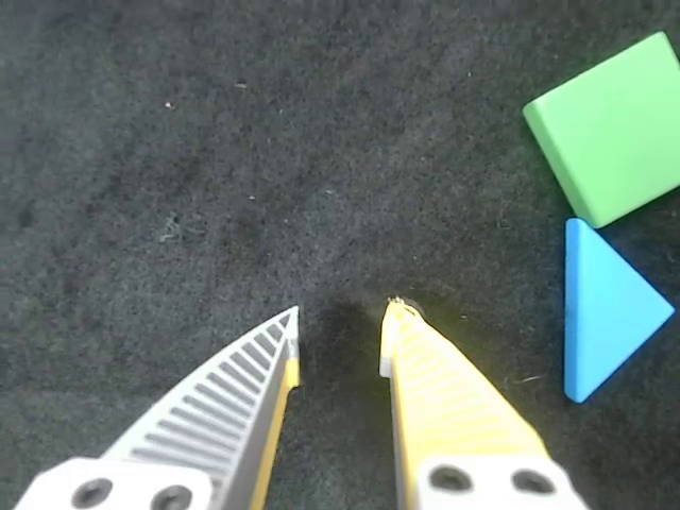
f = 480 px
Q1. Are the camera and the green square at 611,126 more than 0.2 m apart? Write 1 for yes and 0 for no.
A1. 0

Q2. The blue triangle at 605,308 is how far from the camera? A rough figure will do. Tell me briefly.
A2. The depth of the blue triangle at 605,308 is 0.12 m.

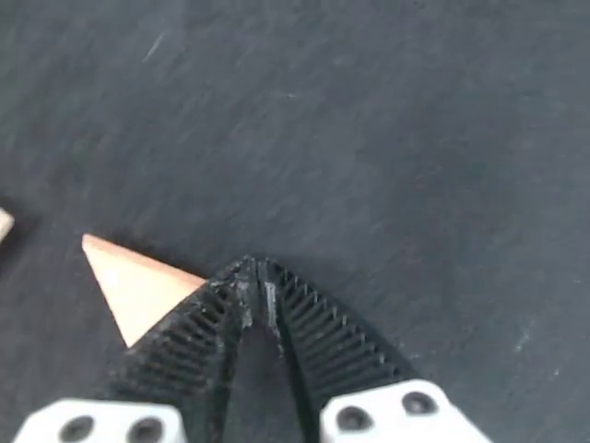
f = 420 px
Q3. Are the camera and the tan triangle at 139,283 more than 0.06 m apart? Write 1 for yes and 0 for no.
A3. 1

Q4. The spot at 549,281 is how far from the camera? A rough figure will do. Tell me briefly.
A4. The depth of the spot at 549,281 is 0.16 m.

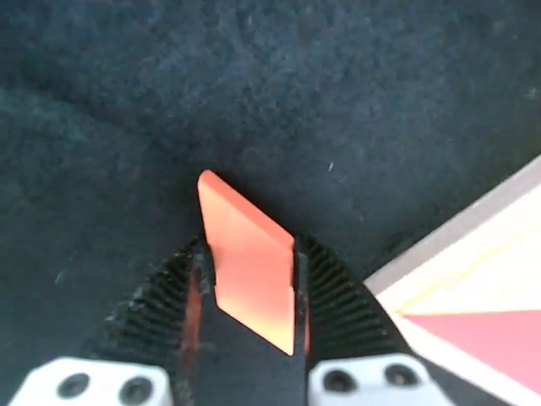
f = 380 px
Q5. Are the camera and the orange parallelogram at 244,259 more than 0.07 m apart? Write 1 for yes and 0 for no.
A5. 1

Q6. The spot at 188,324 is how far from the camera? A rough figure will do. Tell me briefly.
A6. The depth of the spot at 188,324 is 0.09 m.

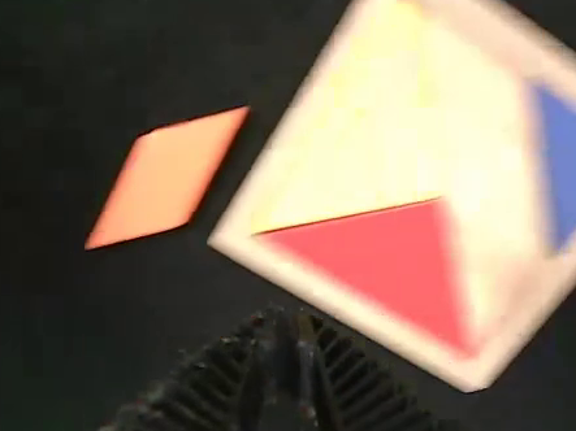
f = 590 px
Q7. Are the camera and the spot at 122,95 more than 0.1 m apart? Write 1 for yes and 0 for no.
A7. 1

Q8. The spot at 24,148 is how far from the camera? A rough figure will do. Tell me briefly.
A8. The depth of the spot at 24,148 is 0.21 m.

